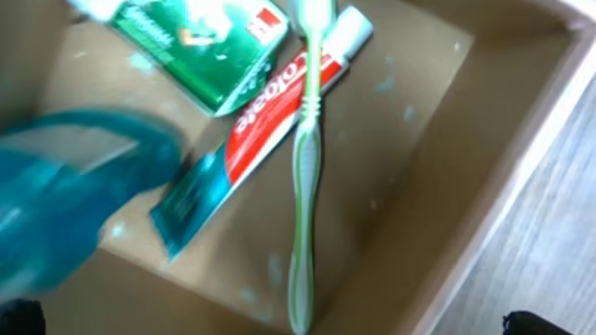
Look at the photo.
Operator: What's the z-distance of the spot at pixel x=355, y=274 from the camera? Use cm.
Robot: 24.0
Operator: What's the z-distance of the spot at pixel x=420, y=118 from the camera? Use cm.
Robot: 23.6
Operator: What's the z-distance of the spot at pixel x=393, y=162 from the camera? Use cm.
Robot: 24.1
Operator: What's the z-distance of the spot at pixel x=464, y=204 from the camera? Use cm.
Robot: 15.8
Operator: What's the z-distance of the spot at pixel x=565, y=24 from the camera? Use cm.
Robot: 14.4
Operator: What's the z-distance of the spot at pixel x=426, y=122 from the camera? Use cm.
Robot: 23.7
